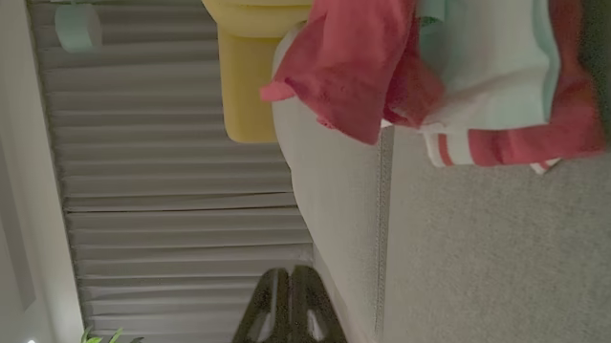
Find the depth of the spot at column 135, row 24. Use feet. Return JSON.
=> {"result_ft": 11.7}
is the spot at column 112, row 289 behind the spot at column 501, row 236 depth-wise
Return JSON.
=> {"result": true}
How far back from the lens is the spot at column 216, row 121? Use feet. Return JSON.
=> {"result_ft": 12.2}
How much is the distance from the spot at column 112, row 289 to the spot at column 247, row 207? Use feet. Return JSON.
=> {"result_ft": 4.6}
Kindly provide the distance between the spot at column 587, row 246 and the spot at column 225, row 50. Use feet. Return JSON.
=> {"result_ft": 9.2}
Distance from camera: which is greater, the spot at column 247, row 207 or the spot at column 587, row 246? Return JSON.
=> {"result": "spot at column 247, row 207"}
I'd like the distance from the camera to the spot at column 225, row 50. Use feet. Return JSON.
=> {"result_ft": 9.3}
